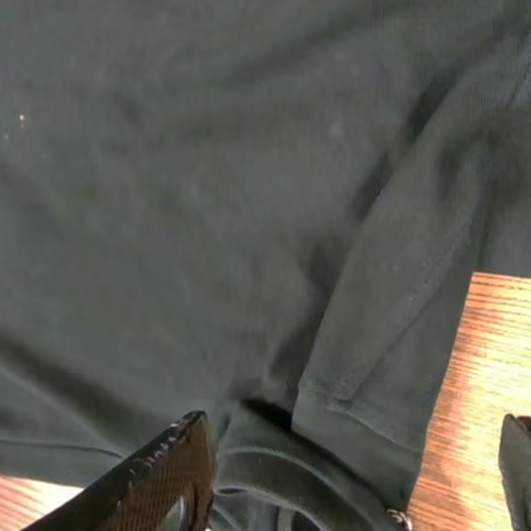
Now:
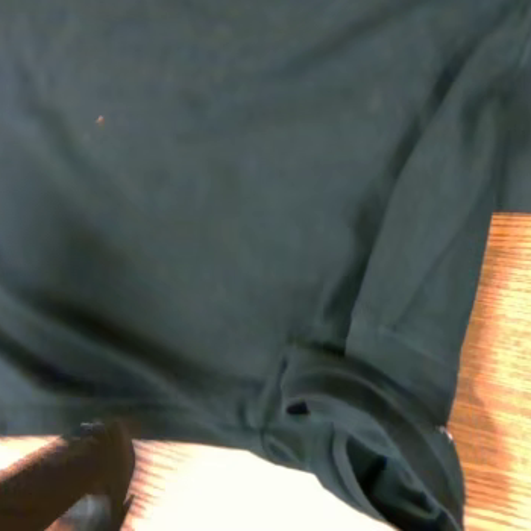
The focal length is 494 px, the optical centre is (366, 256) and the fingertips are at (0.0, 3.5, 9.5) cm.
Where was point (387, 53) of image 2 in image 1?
[351, 69]
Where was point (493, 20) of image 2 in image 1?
[486, 41]
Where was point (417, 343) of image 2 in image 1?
[375, 421]
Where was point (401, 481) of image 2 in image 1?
out of view
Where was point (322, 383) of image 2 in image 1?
[260, 467]
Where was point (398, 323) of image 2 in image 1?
[352, 399]
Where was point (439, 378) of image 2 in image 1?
[399, 459]
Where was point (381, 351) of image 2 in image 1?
[332, 429]
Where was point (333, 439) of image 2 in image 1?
[278, 513]
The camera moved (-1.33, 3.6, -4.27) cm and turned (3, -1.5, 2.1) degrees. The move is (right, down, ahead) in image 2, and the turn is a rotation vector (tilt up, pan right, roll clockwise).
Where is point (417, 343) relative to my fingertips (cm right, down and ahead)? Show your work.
Match in image 1: (375, 421)
Lens distortion: small
With the camera's turn undone = (375, 421) rotated by (-3, 1.5, -2.1) degrees = (395, 450)
Disparity in y = 450 - 343 = 107 px
Pixels from centre = 450 - 256 = 194 px
Depth = (focal length × move down - pixels from centre × move ahead) / disparity = (494 × 3.6 - 194 × (-4.27)) / 107 = (1778.4 - (-828.38)) / 107 = 2606.78 / 107 = 24.4 cm
Right of the camera = (x - centre x) × depth / focal length = (417 - 366) × 24.4 / 494 = 2.5 cm
Down from the camera = (y - centre y) × depth / focal length = (343 - 256) × 24.4 / 494 = 4.3 cm
Offset = (right, down, depth) - fingertips = (2.5, 4.3, 24.4) - (0.0, 3.5, 9.5) = (2.5, 0.8, 14.9) cm
Is that point where the fingertips would close? no
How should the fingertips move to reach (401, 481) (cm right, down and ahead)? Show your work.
Match in image 1: out of view, so can't triangulate
Depth by eye ≈ 25.8 cm
Right of the camera = (x - centre x) × depth / focal length = (401 - 366) × 25.8 / 494 = 1.8 cm
Down from the camera = (y - centre y) × depth / focal length = (481 - 256) × 25.8 / 494 = 11.8 cm
Offset = (right, down, depth) - fingertips = (1.8, 11.8, 25.8) - (0.0, 3.5, 9.5) = (1.8, 8.3, 16.3) cm
Is that point where the fingertips would close? no
